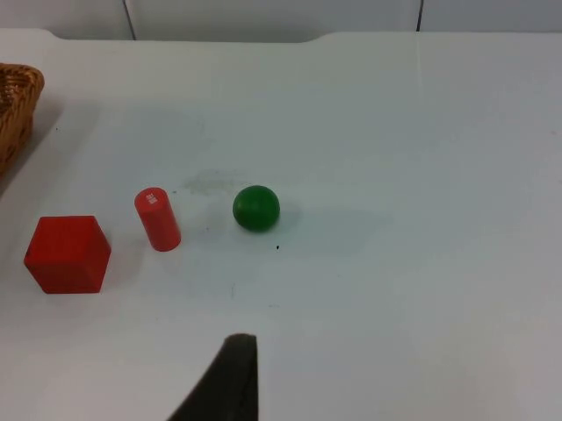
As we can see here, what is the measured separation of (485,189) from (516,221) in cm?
4.7

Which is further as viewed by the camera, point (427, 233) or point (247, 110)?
point (247, 110)

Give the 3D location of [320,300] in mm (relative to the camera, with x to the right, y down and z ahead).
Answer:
(35, 65, 463)

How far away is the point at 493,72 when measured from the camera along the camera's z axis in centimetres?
66.7

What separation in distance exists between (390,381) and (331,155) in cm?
26.2

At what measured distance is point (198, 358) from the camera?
0.432m

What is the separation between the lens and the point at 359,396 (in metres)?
0.406

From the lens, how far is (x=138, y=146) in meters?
0.607

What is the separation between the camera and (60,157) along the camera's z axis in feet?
1.975

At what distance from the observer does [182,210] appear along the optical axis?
0.541 meters

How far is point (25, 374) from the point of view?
1.412ft

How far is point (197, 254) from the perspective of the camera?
1.648ft

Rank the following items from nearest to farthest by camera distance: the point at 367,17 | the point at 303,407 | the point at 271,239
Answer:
1. the point at 303,407
2. the point at 271,239
3. the point at 367,17

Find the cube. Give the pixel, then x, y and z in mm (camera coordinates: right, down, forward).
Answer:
[68,253], at (-175, 24, 445)

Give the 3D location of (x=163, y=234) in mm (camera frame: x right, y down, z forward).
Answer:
(-106, 8, 490)

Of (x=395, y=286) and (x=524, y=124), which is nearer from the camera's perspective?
(x=395, y=286)

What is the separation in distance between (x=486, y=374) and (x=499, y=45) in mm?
474

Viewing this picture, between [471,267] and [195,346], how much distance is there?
25.0cm
